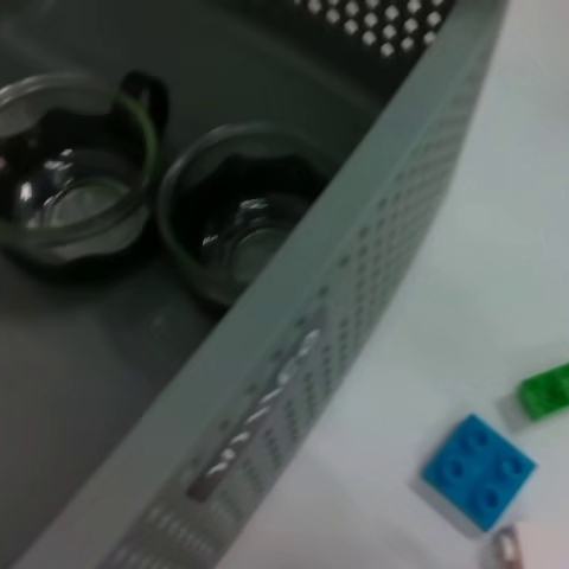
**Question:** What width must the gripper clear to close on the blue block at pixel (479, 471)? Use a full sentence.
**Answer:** The blue block at pixel (479, 471) is approximately 3.1 cm in width.

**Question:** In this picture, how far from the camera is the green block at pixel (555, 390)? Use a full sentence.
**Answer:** Along the camera's viewing axis, the green block at pixel (555, 390) is 28.9 cm out.

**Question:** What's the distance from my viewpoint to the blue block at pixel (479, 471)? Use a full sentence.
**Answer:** Seen from the camera, the blue block at pixel (479, 471) lies at a depth of 27.5 cm.

